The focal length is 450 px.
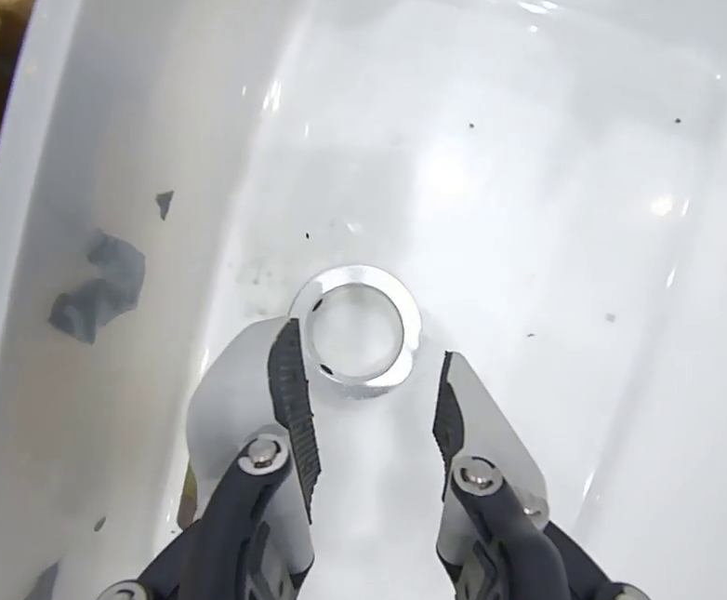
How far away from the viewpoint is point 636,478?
0.170 meters

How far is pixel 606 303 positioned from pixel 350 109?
12.5 centimetres

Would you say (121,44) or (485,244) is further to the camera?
(485,244)

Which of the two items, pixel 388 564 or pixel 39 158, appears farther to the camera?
pixel 388 564

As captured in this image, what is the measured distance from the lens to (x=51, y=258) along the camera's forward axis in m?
0.099

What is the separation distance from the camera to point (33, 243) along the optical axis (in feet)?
0.305

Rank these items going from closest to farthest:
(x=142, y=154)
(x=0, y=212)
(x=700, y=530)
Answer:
(x=0, y=212), (x=142, y=154), (x=700, y=530)

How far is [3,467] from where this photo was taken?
94 mm

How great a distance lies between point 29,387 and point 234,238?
0.093m

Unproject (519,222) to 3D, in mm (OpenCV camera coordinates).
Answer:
(60, -30, 176)

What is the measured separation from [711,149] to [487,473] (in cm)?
17.4

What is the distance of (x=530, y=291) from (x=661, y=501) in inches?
4.09

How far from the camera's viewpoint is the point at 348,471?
17.2 cm

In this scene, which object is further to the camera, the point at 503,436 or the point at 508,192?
the point at 508,192

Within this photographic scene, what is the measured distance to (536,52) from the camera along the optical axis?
0.180 metres

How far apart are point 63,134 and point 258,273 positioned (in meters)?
0.088

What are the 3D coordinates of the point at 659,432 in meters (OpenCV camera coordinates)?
(0.120, 0.053, 0.171)

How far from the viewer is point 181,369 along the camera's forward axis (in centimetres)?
16.7

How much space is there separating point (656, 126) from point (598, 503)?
15.1cm

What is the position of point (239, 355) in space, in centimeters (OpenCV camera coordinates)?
(-2.9, 1.3, 10.3)

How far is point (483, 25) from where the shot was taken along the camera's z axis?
18.1 centimetres

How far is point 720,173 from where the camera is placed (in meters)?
0.176

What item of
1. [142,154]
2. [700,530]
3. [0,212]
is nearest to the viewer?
[0,212]
